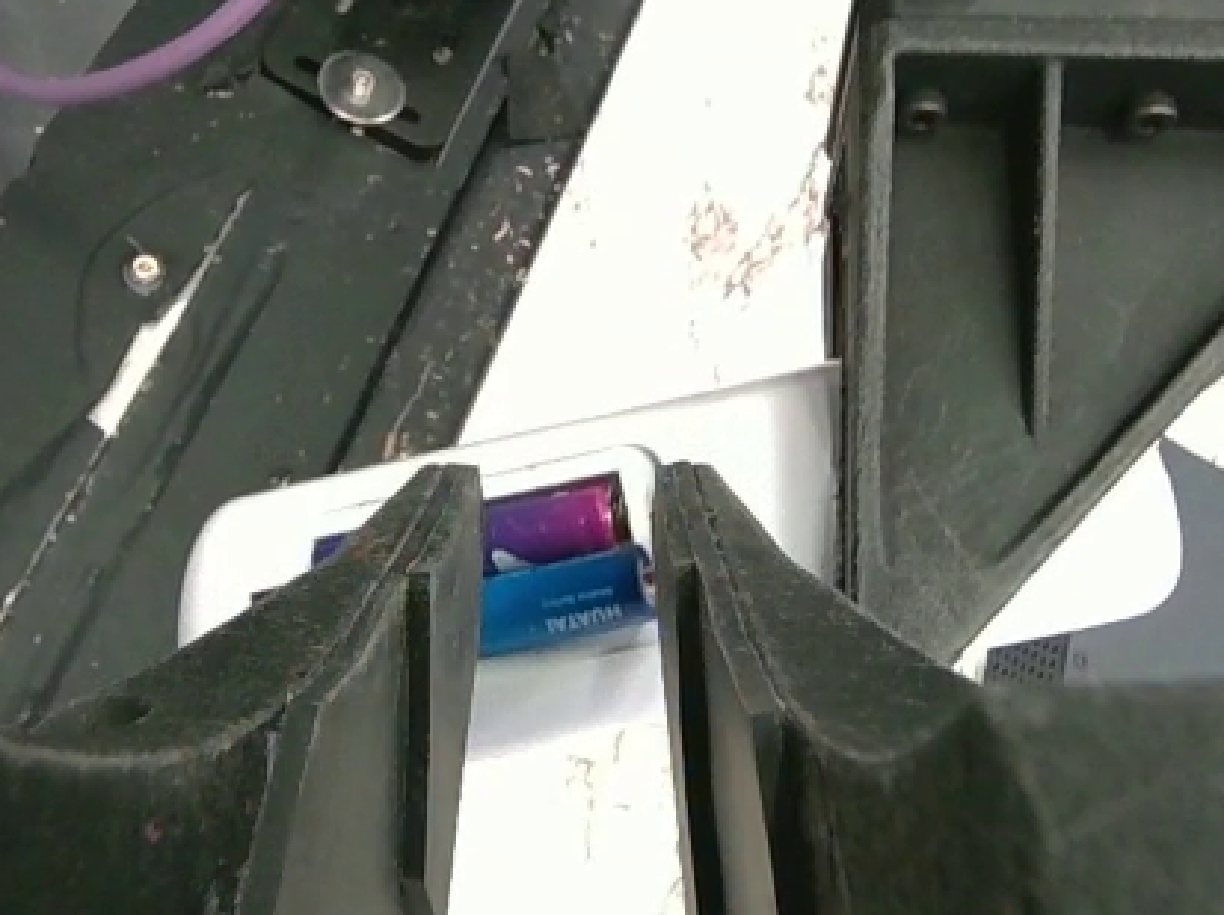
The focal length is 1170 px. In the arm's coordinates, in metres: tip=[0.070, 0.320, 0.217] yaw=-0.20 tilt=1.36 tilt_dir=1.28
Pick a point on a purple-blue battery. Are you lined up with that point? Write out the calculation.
Purple-blue battery: pixel (558, 507)
Spot straight below the gripper: (540, 517)
Error right in the picture ≈ 0.003 m
Error up in the picture ≈ 0.002 m
Picture right, in the arm's axes = (cos(yaw), sin(yaw)) = (cos(-0.20), sin(-0.20)) = (0.980, -0.199)
Picture up, in the arm's axes = (-sin(yaw), cos(yaw)) = (0.199, 0.980)
Move = error right × picture right + error up × picture up = 0.003 × (0.980, -0.199) + 0.002 × (0.199, 0.980) = (0.003, 0.001) m
Goal = tip + move = (0.070, 0.320) + (0.003, 0.001) = (0.073, 0.321) m
Length of the move = √(0.003² + 0.001²) = 0.003 m
Lined up (within 0.02 m)? 0.003 < 0.02, so yes
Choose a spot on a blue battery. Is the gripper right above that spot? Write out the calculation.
Blue battery: pixel (564, 602)
Spot straight below the gripper: (540, 517)
Error right in the picture ≈ 0.003 m
Error up in the picture ≈ -0.012 m
Picture right, in the arm's axes = (cos(yaw), sin(yaw)) = (cos(-0.20), sin(-0.20)) = (0.980, -0.199)
Picture up, in the arm's axes = (-sin(yaw), cos(yaw)) = (0.199, 0.980)
Move = error right × picture right + error up × picture up = 0.003 × (0.980, -0.199) + (-0.012) × (0.199, 0.980) = (0.001, -0.012) m
Goal = tip + move = (0.070, 0.320) + (0.001, -0.012) = (0.071, 0.308) m
Length of the move = √(0.001² + (-0.012)²) = 0.012 m
Lined up (within 0.02 m)? 0.012 < 0.02, so yes
